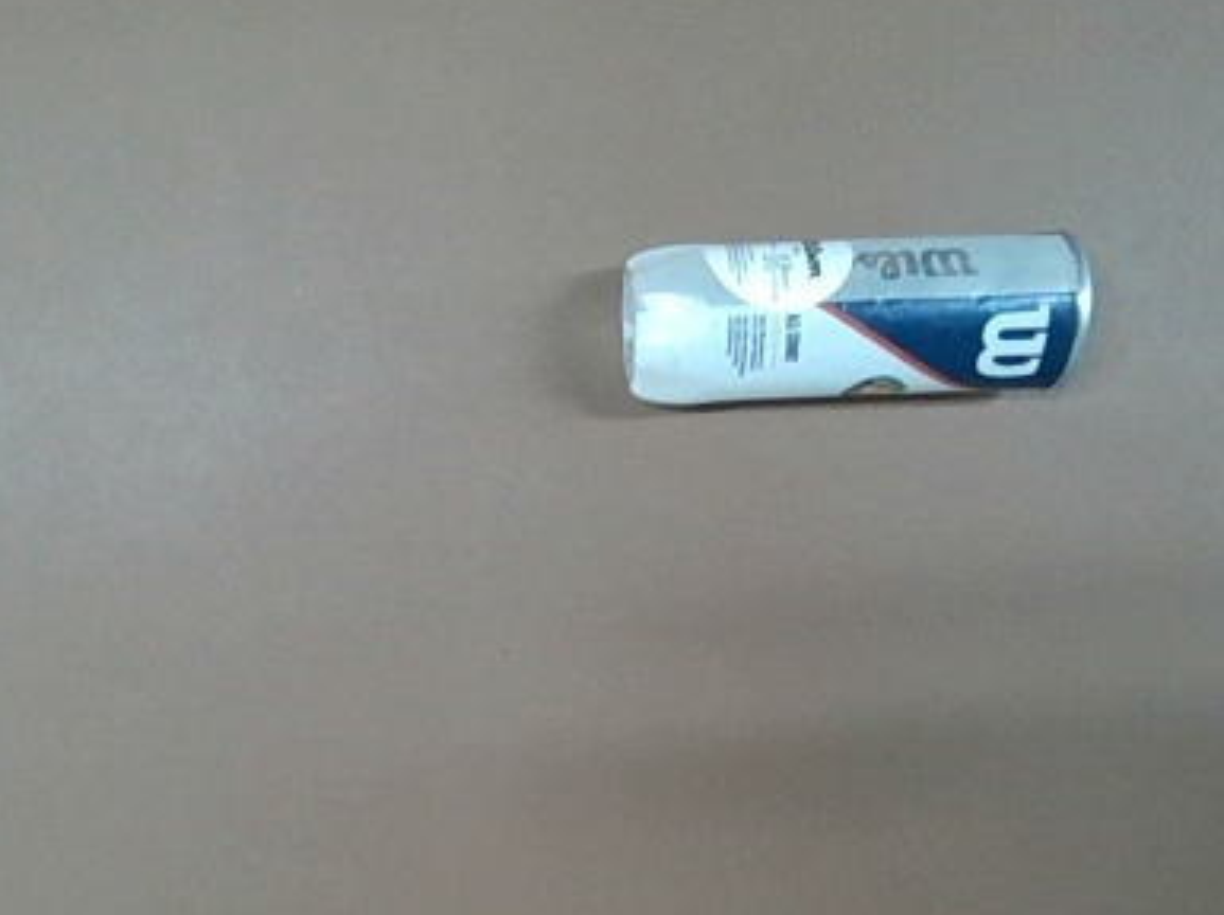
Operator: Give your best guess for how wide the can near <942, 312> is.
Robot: 72 mm, roughly.
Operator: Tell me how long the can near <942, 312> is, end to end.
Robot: Around 216 mm long.
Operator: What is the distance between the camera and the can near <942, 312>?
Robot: Maybe 568 mm.
